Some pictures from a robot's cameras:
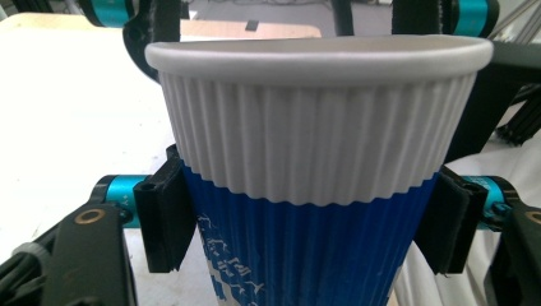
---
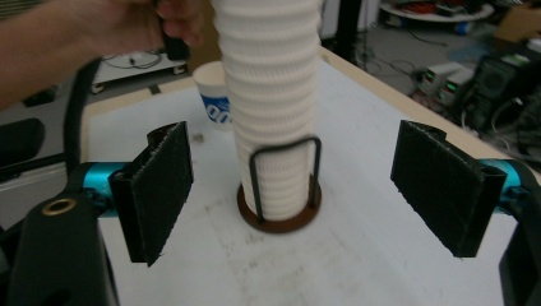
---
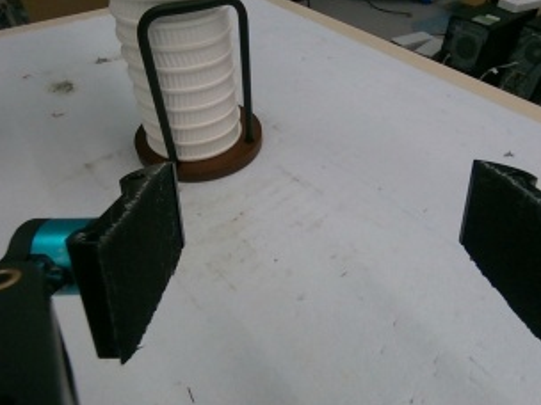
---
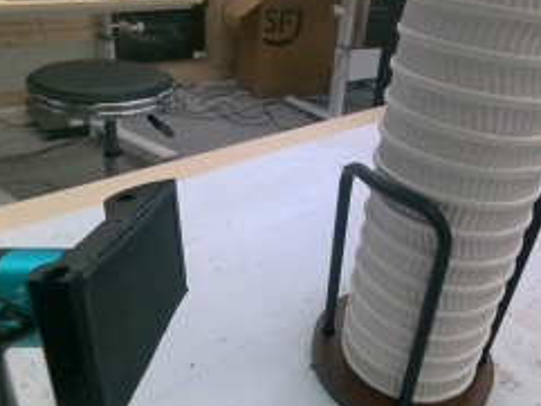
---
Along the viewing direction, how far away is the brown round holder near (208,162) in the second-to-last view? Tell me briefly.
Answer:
About 305 mm from the camera.
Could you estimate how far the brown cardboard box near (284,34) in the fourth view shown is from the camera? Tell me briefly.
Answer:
Depth: 2623 mm.
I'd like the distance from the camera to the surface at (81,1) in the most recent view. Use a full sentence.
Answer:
The surface at (81,1) in the most recent view sits about 1360 mm away.
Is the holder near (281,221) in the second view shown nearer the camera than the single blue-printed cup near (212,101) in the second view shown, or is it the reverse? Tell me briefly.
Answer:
The closer one is the holder.
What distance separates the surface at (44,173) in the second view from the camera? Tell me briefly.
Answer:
It's about 1291 mm away.
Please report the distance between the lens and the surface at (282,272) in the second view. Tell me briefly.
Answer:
It's roughly 288 mm from the lens.
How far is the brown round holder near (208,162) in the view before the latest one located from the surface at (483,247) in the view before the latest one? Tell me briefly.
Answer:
Just about 236 mm.
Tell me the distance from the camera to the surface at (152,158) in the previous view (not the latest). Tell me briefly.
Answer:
It's about 309 mm away.
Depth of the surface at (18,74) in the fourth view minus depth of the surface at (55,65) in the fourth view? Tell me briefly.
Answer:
Around 542 mm deeper.
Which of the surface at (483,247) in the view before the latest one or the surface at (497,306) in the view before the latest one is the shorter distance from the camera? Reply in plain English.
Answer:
Closer: the surface at (483,247) in the view before the latest one
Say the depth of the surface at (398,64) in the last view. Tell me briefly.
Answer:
It's 195 mm away.
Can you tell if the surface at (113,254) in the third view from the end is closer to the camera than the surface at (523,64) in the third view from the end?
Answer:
yep
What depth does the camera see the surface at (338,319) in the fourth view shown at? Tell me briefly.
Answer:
The depth is 296 mm.
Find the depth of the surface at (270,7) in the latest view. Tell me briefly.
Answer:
2536 mm from the camera.
